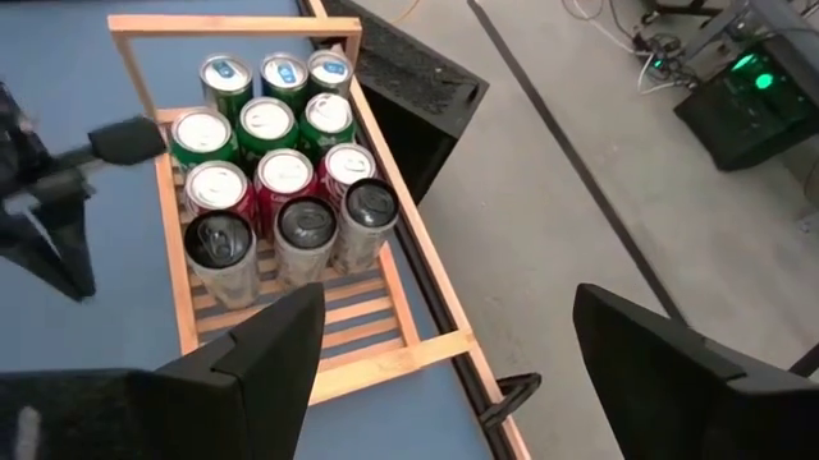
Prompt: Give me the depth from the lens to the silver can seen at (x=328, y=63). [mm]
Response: Maybe 485 millimetres.

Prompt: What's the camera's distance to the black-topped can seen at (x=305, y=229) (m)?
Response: Estimated at 0.375 metres.

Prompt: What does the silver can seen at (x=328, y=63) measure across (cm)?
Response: 4.8 centimetres or so.

